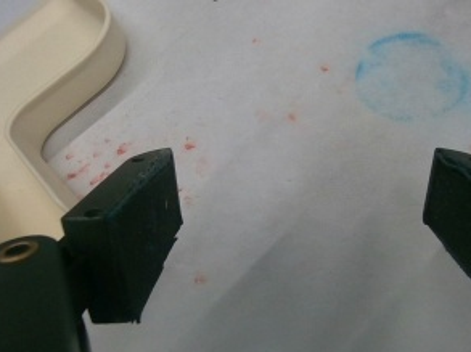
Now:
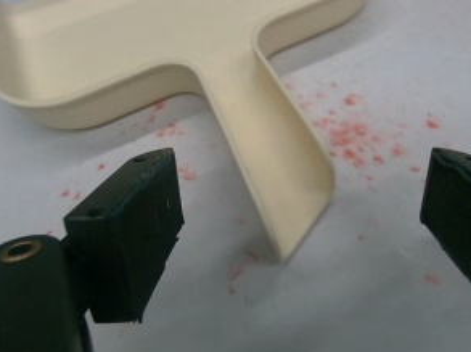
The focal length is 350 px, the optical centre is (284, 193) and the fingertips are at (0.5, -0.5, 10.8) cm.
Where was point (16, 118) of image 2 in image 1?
out of view
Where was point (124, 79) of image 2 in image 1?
out of view
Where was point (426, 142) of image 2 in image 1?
[185, 164]
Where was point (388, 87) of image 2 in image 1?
[151, 127]
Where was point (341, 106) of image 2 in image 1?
[115, 158]
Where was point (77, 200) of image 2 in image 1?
out of view
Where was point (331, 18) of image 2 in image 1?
[93, 83]
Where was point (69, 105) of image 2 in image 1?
out of view
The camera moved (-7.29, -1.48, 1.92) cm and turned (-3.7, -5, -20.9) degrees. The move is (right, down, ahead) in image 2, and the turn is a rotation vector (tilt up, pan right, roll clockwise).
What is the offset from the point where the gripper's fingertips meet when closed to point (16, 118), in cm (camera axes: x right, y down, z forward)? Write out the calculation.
In image 1: out of view, so can't triangulate
Depth ≈ 15.2 cm
Right of the camera ≈ -11.8 cm
Down from the camera ≈ -3.3 cm
From the fingertips = (right, down, depth) − fingertips = (-11.8, -3.3, 15.2) − (0.5, -0.5, 10.8) = (-12.3, -2.8, 4.4) cm
Is that point where the fingertips would close? no
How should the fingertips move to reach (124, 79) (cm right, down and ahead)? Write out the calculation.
In image 1: out of view, so can't triangulate
Depth ≈ 13.1 cm
Right of the camera = (x − centre x) × depth / focal length = (124 − 284) × 13.1 / 350 = -6.0 cm
Down from the camera = (y − centre y) × depth / focal length = (79 − 193) × 13.1 / 350 = -4.3 cm
From the fingertips = (right, down, depth) − fingertips = (-6.0, -4.3, 13.1) − (0.5, -0.5, 10.8) = (-6.5, -3.8, 2.3) cm
Is that point where the fingertips would close? no
